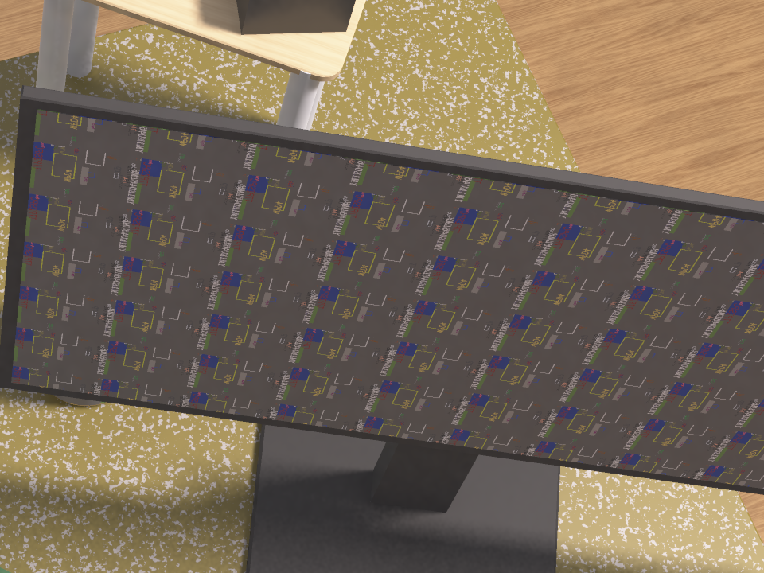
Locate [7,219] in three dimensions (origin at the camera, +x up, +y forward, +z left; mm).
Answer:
(50, 1733, 276)

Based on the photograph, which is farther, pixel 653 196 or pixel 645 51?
pixel 645 51

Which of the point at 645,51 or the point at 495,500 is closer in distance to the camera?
the point at 495,500

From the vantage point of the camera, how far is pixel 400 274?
4.393 feet

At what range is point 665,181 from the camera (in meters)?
2.80

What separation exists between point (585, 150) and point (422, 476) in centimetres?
122.9

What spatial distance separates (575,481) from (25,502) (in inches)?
15.69

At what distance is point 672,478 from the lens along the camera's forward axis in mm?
1572

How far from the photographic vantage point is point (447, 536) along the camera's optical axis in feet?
5.49

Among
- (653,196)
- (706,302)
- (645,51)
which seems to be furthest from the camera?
(645,51)

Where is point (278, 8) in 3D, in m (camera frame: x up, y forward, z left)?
(0.182, 1.542, 0.068)

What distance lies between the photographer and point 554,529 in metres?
1.69

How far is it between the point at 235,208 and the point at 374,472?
435 mm

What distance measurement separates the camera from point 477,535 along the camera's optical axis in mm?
1677

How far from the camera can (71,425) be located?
65.75 inches

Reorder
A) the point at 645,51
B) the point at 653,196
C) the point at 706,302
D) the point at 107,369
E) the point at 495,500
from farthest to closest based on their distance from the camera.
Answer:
the point at 645,51
the point at 495,500
the point at 107,369
the point at 706,302
the point at 653,196

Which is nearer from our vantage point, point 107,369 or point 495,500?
point 107,369

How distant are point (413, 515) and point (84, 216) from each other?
18.16 inches

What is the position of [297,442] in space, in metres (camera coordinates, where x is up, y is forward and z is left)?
(-0.111, 1.684, 0.061)

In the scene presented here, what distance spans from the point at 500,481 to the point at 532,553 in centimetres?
5.8

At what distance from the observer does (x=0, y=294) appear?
1.71 metres

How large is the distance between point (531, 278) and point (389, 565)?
1.277 feet

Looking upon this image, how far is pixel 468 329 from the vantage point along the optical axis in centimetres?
139.5
